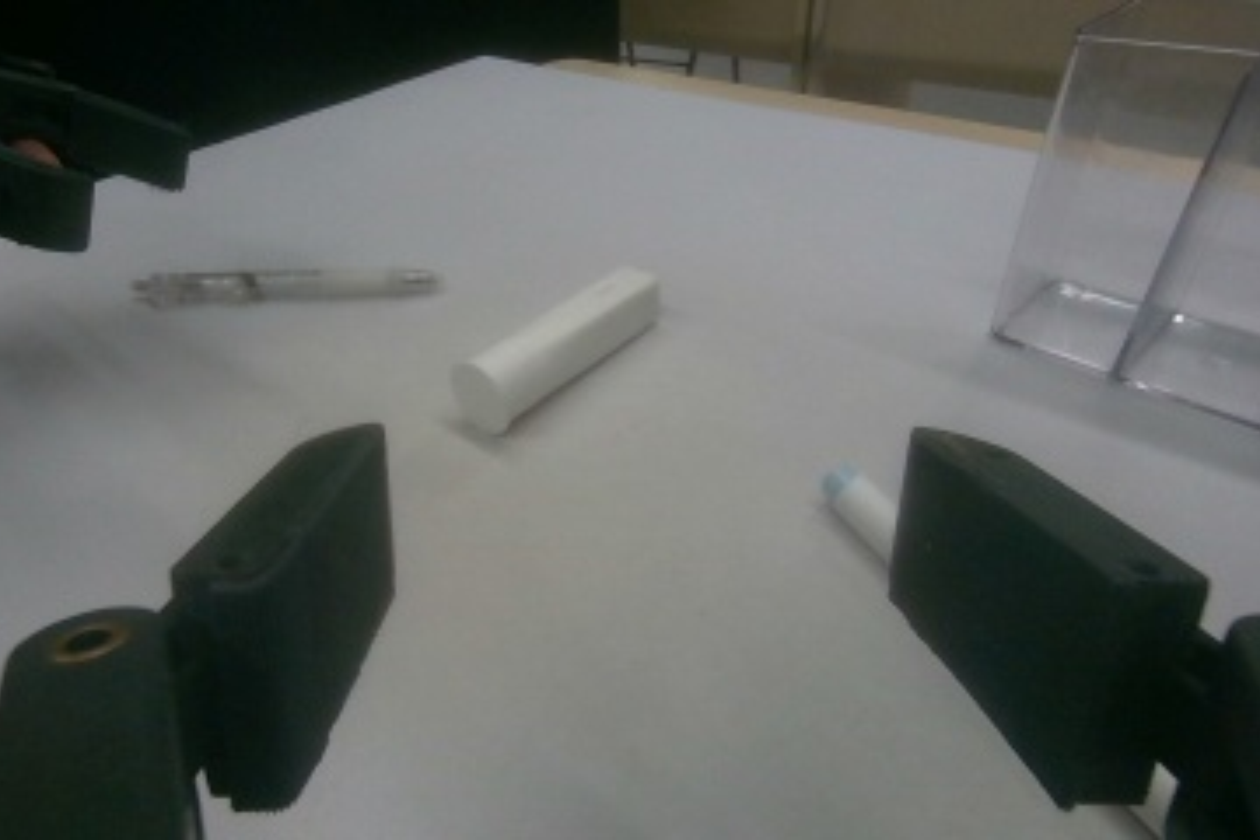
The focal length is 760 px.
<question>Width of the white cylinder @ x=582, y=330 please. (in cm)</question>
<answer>2.4 cm</answer>
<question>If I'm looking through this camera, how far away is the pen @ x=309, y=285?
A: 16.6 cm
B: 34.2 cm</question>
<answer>B: 34.2 cm</answer>
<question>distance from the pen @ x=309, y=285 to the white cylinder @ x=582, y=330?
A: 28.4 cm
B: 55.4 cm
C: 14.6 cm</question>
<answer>C: 14.6 cm</answer>
